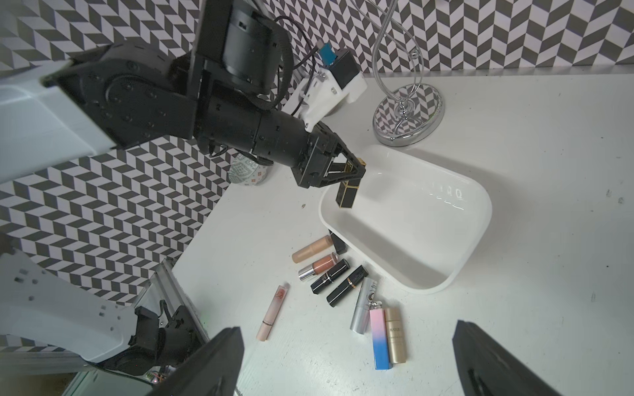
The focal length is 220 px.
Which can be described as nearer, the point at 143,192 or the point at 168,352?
the point at 168,352

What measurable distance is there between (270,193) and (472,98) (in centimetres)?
47.6

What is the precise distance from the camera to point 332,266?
1.266 ft

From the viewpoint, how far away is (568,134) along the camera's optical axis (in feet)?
1.06

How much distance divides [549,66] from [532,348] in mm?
436

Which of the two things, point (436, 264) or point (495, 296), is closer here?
point (495, 296)

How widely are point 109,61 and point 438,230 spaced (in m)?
0.40

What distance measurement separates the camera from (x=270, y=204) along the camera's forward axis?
545 millimetres

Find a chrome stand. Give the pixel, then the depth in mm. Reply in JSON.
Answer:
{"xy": [408, 116], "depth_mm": 453}

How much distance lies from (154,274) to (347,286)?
619 millimetres

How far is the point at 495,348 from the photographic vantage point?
7.2 centimetres

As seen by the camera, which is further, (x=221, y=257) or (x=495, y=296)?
(x=221, y=257)

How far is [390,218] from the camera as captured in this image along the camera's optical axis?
0.39m

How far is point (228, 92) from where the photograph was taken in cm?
21.2

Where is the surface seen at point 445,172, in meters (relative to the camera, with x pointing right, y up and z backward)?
(0.162, 0.046, -0.320)

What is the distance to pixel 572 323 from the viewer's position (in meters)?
0.24

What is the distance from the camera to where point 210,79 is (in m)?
0.20

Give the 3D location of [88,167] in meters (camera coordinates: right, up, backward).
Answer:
(-0.546, 0.082, -0.493)
